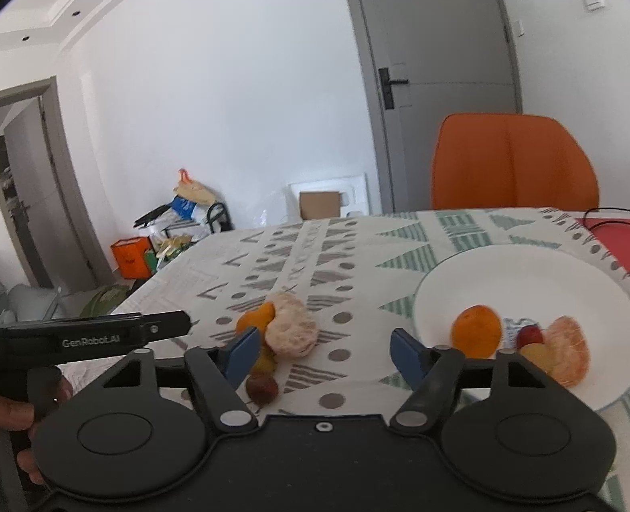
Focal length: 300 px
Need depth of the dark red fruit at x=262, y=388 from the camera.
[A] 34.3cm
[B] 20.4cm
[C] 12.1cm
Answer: B
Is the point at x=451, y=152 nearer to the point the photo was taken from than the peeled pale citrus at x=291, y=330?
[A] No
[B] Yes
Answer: A
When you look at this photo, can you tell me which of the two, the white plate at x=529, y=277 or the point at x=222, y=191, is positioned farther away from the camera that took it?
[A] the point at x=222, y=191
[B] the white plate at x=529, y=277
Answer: A
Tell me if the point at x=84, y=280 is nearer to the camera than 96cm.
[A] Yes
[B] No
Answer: B
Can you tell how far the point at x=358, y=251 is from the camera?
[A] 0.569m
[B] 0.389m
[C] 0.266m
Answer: B
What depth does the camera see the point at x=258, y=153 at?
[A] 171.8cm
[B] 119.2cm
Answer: A
